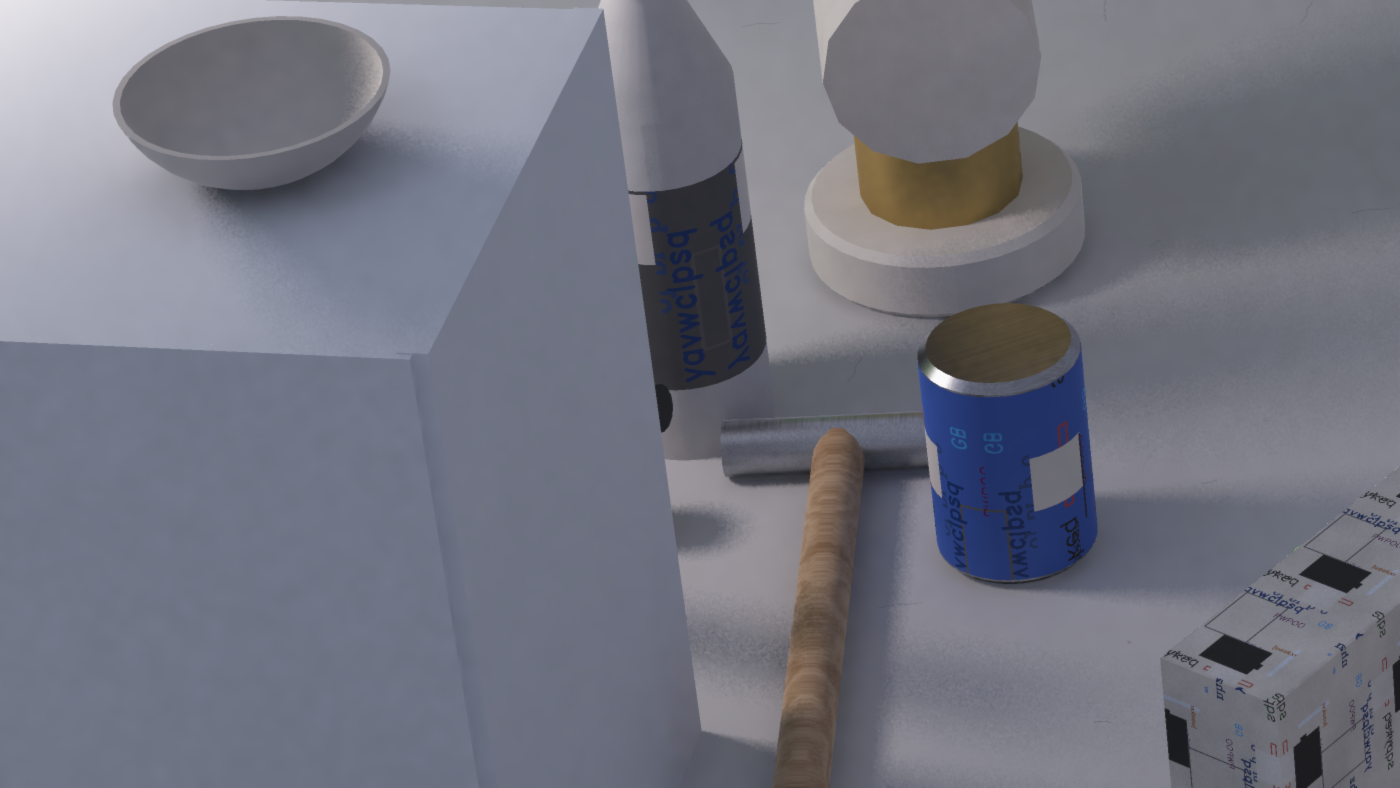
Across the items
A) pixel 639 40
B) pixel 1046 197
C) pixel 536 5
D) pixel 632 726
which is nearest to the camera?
pixel 632 726

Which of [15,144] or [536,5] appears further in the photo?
[536,5]

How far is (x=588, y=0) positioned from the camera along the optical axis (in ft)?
10.945

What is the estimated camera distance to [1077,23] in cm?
325.8

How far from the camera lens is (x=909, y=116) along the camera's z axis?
9.780 ft

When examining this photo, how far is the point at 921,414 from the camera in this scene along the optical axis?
291.6 centimetres

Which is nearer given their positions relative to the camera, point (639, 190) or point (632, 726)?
point (632, 726)

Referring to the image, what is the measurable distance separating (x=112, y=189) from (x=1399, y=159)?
2.796ft

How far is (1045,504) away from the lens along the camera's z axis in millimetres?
2813

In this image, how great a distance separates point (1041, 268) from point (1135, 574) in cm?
24.8

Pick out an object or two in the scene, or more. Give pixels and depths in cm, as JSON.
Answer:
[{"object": "can", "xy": [1008, 443], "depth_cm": 279.1}]

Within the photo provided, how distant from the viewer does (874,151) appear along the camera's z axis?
2.991 metres

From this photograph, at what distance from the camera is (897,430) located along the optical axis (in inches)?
114.60

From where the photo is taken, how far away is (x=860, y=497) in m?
2.887

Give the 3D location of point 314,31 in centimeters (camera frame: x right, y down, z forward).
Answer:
(-15.6, -14.7, 252.2)

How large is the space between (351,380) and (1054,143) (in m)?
0.796

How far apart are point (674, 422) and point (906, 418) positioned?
0.112 meters

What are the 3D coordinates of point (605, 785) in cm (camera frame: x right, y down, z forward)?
(-4.0, 16.5, 262.4)
